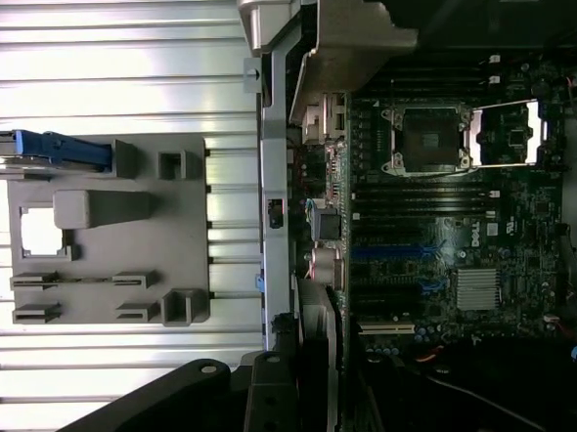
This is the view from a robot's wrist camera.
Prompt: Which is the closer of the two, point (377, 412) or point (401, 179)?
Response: Point (377, 412)

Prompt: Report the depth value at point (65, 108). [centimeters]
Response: 42.7 centimetres

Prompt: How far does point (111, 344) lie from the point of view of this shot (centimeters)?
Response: 44.0 centimetres

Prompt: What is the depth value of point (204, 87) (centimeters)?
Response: 42.0 centimetres

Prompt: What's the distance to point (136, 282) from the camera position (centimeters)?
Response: 40.6 centimetres

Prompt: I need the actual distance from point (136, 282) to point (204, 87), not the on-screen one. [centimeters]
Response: 22.2 centimetres

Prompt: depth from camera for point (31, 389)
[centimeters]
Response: 44.7 centimetres

